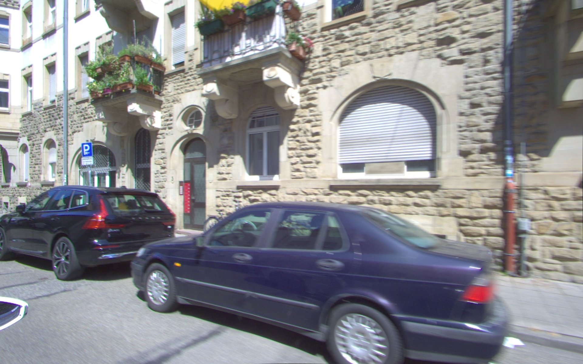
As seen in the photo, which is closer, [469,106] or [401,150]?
[469,106]

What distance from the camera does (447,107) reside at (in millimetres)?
5938

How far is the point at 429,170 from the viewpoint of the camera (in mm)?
6365

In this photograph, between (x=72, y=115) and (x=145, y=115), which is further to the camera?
(x=72, y=115)

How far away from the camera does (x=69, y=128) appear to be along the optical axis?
14.0 meters

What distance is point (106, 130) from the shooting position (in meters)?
12.3

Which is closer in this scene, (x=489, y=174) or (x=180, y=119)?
(x=489, y=174)

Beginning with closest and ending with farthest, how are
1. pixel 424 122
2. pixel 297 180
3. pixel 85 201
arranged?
pixel 85 201, pixel 424 122, pixel 297 180

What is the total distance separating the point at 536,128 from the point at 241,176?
6691mm

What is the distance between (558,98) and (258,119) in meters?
6.87

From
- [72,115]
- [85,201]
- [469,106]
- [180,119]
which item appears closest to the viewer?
[85,201]

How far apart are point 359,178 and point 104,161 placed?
11.5 metres

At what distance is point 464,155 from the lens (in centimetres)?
575

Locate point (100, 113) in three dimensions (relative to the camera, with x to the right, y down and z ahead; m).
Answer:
(-6.96, -2.58, 10.86)

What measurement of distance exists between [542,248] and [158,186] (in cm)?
1056

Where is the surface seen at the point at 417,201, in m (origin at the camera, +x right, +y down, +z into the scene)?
(2.57, 0.28, 6.10)

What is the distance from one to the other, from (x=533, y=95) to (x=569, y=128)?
2.50 feet

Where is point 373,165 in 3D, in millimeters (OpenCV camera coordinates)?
(1887, -497, 6934)

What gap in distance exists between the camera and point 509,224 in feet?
17.3

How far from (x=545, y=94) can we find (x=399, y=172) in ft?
9.06

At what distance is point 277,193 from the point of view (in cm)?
787

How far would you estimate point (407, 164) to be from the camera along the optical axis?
657cm

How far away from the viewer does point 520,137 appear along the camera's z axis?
17.3 feet
